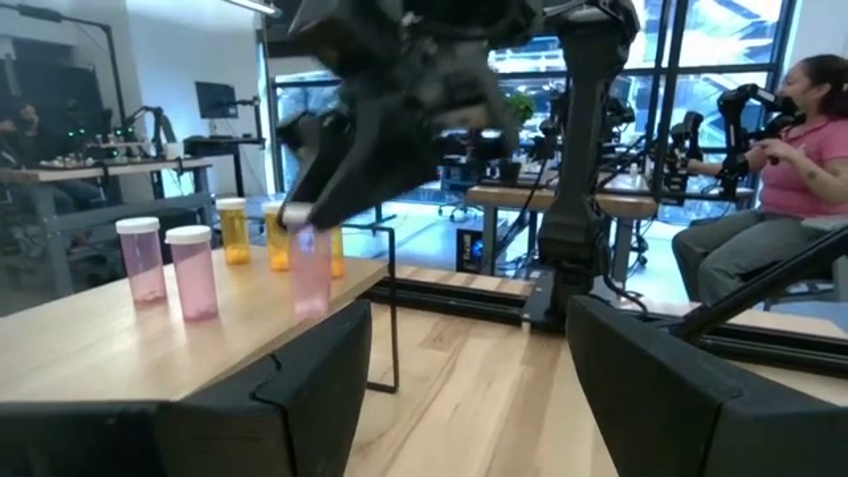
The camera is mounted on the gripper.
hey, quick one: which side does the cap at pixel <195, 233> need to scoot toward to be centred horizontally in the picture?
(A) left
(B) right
(B) right
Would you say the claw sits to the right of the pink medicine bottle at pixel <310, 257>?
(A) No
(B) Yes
(B) Yes
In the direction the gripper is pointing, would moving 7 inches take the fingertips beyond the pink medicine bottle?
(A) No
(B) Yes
(B) Yes
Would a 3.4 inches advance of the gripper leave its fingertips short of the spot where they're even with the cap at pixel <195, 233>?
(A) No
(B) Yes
(B) Yes
